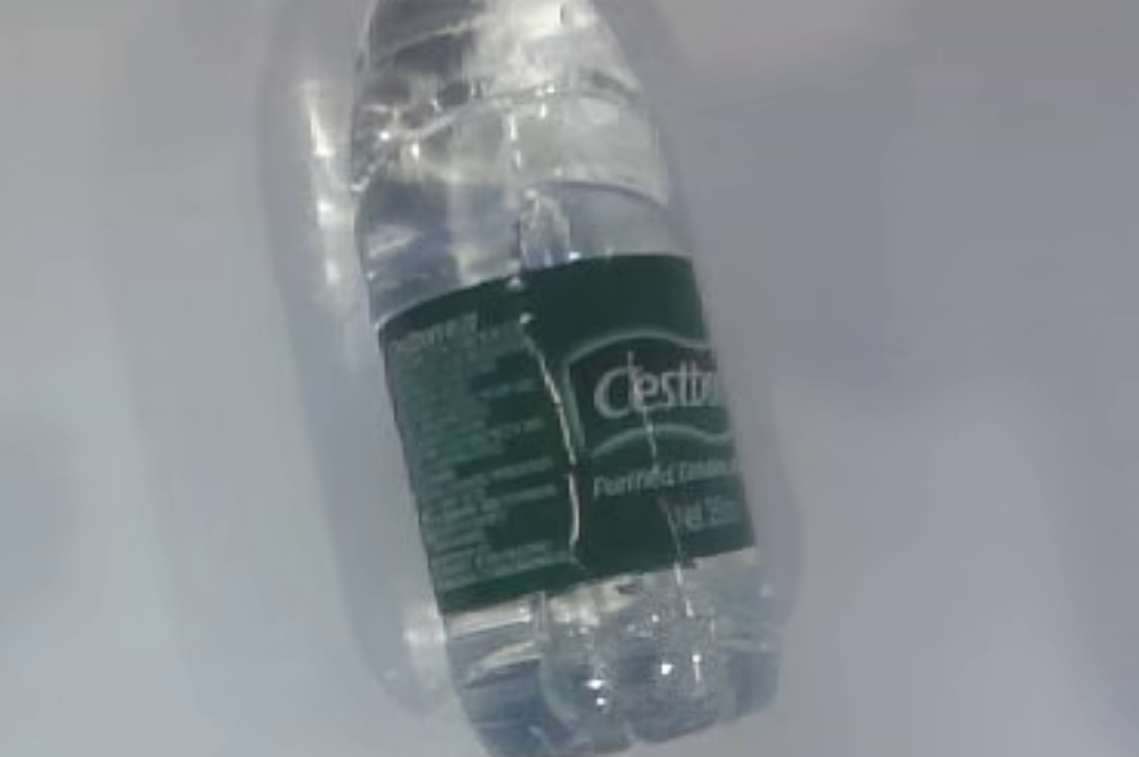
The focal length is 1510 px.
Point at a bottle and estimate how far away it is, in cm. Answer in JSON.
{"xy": [552, 367], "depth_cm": 25.0}
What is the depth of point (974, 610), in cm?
31.1
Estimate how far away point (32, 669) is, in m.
0.297
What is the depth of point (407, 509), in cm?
30.4
